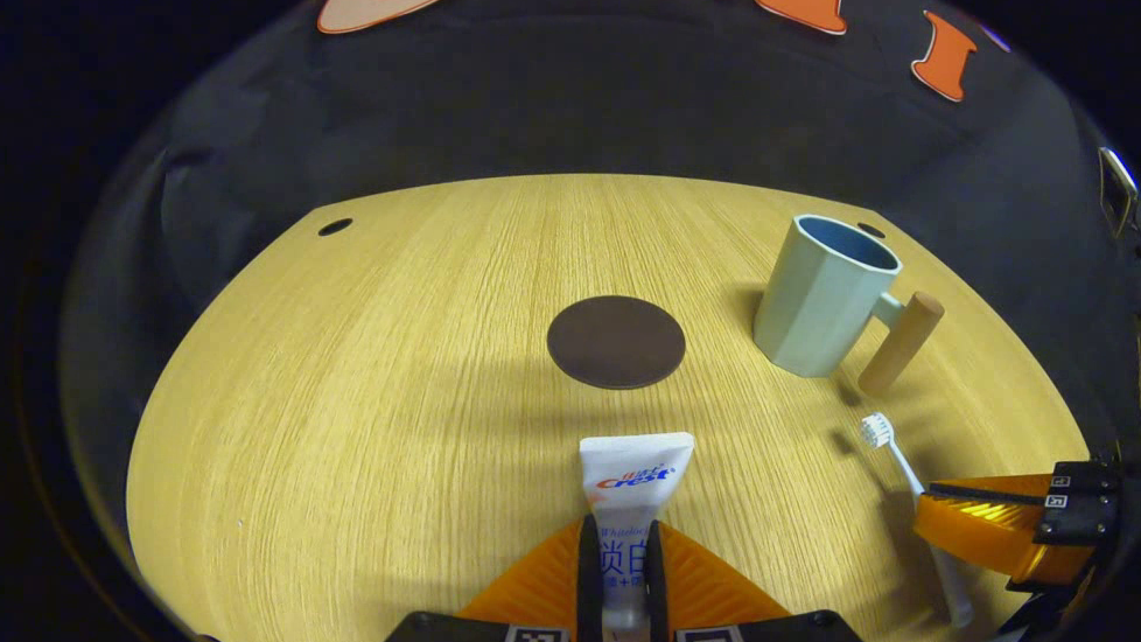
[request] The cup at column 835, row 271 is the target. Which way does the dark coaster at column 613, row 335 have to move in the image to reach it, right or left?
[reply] Right
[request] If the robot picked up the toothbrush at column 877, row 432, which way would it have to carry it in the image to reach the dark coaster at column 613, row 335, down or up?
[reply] Up
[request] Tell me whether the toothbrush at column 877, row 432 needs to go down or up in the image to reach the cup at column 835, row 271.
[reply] Up
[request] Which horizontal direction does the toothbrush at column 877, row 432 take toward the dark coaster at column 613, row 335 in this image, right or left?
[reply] Left
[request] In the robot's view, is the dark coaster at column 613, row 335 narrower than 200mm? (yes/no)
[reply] Yes
